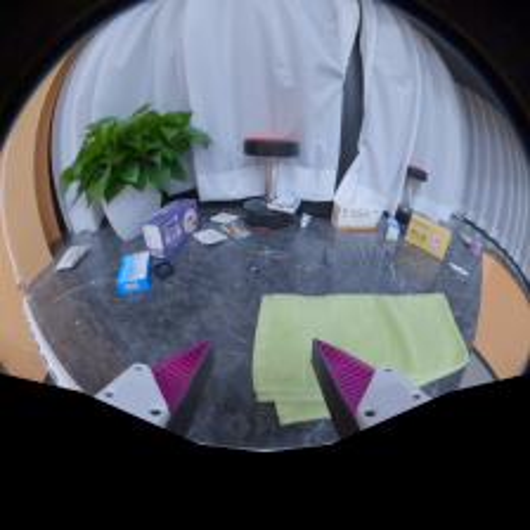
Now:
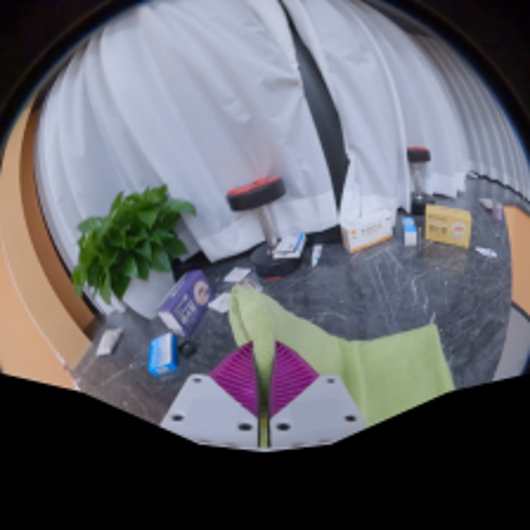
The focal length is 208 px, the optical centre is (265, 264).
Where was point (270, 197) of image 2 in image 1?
[286, 152]
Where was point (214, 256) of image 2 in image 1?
[205, 196]
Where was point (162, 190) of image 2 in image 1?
[186, 115]
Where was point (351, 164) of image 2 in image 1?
[359, 155]
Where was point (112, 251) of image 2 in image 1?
[121, 150]
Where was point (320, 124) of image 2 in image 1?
[346, 114]
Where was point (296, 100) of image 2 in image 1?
[335, 89]
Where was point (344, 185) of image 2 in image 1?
[347, 170]
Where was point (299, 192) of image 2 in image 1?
[307, 162]
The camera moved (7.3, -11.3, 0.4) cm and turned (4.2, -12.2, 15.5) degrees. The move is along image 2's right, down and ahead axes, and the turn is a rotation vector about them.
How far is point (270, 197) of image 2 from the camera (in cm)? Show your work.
In image 1: (286, 152)
Lens distortion: too large to triangulate
Depth ~ 49.7 cm
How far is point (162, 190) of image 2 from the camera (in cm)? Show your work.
In image 1: (186, 115)
Lens distortion: too large to triangulate
Depth ~ 50.5 cm
